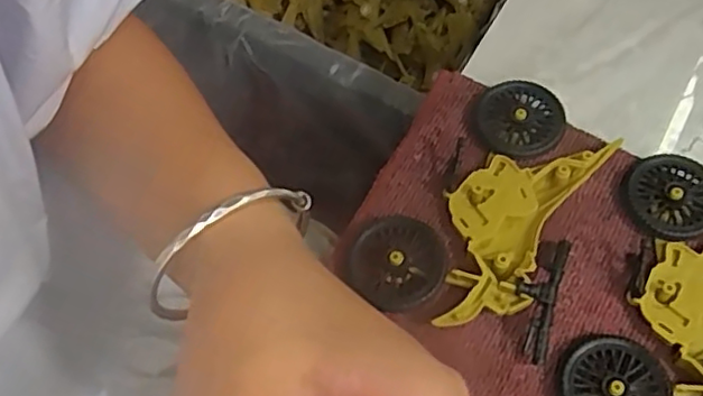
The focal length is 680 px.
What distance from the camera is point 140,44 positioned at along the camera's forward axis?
0.297 metres

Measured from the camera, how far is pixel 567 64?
0.309 meters

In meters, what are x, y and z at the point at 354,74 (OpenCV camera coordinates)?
(0.002, -0.078, 0.426)

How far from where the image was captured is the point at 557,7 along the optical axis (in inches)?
12.64

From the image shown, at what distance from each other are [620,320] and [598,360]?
22 mm

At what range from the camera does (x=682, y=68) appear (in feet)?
0.990

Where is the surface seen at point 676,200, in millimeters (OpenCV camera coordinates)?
(129, 1, 263)

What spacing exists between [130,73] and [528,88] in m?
0.167

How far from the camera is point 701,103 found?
0.964 ft

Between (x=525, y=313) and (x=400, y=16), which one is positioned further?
(x=400, y=16)

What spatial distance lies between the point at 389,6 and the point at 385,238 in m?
0.462

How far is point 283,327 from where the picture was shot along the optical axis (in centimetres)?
17.3

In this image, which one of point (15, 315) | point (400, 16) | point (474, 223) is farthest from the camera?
point (400, 16)

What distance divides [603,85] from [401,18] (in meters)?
0.378

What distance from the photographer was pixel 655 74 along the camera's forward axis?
302mm

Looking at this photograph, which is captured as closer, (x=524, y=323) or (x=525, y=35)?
(x=524, y=323)

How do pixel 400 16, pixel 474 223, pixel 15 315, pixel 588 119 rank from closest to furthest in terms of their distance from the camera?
1. pixel 15 315
2. pixel 474 223
3. pixel 588 119
4. pixel 400 16

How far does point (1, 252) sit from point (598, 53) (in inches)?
10.07

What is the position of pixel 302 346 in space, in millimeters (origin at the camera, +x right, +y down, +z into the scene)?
(-12, 37, 172)

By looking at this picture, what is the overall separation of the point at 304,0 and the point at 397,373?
57.0 cm

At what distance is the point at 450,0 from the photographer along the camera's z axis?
2.143 ft

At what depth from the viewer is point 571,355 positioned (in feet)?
0.810
